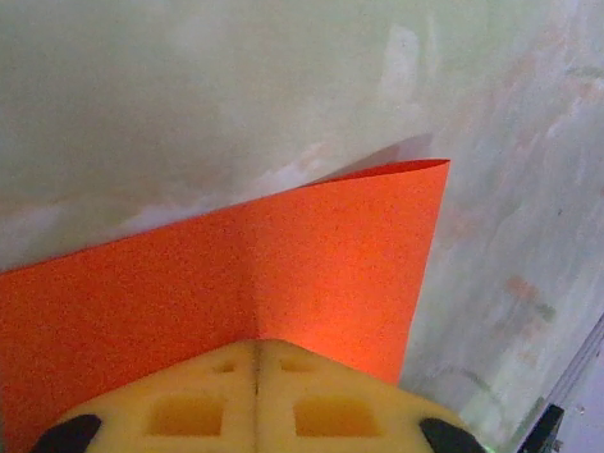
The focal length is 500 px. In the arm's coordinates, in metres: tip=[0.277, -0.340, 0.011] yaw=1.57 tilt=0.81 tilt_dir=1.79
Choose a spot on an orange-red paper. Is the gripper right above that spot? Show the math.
Orange-red paper: pixel (315, 266)
Where the gripper would land: (256, 334)
Offset right in the picture: about 0.011 m
Offset up in the picture: about 0.012 m
Picture right, in the arm's axes = (cos(yaw), sin(yaw)) = (cos(1.57), sin(1.57)) = (0.001, 1.000)
Picture up, in the arm's axes = (-sin(yaw), cos(yaw)) = (-1.000, 0.001)
Move = offset right * picture right + offset up * picture up = 0.011 * (0.001, 1.000) + 0.012 * (-1.000, 0.001) = (-0.012, 0.011) m
Target = tip + move = (0.277, -0.340) + (-0.012, 0.011) = (0.265, -0.329) m
Length of the move = sqrt((-0.012)^2 + 0.011^2) = 0.016 m
Lined up (within 0.02 m)? 0.016 < 0.02, so yes
